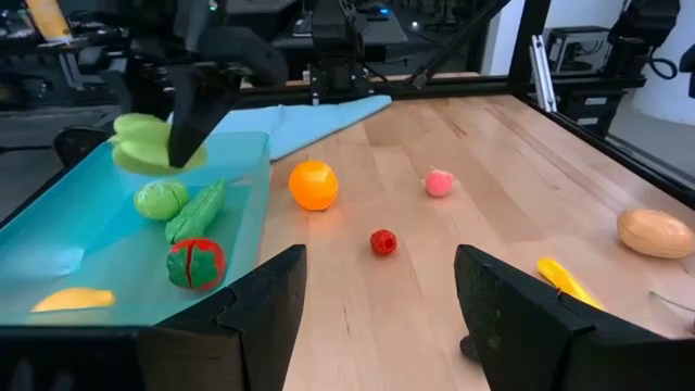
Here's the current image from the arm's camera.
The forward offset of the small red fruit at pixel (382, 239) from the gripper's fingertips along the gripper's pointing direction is 200 mm.
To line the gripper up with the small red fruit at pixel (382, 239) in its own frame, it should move 19 mm to the right and 92 mm down.
